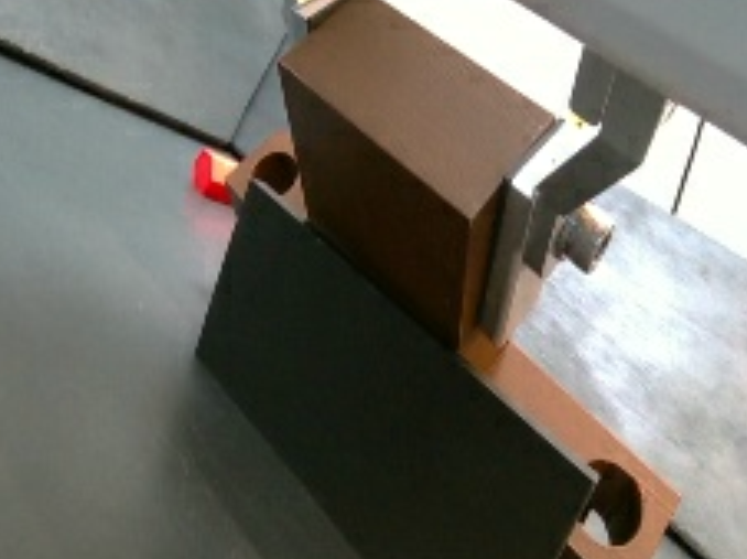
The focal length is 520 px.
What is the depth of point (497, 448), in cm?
12.1
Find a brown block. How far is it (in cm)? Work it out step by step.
Position in the image: (404, 147)
Endpoints: (281, 79), (491, 224)
Span in the image = √((491 − 281)² + (224 − 79)²) = 255 px
Physical span ≈ 6.1 cm
Depth = focal length × physical span / span in the image = 520 × 6.1 / 255 = 12.4 cm
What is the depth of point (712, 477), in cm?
31.4
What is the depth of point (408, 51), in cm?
12.9
